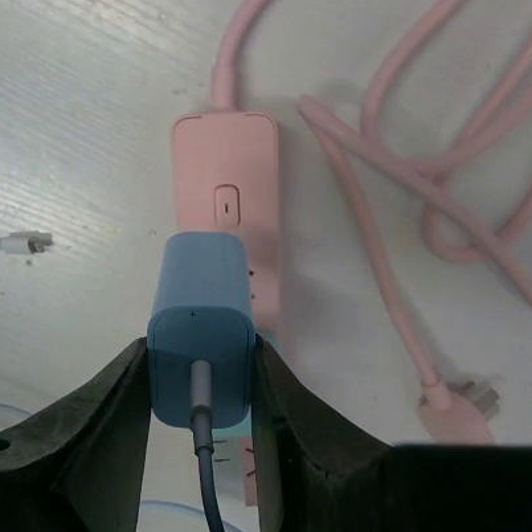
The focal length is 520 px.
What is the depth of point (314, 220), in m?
0.25
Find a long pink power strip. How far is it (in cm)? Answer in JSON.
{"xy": [225, 147], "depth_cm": 21.4}
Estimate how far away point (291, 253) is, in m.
0.26
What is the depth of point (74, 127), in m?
0.24
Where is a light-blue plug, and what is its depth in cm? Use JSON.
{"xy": [201, 322], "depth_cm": 12.9}
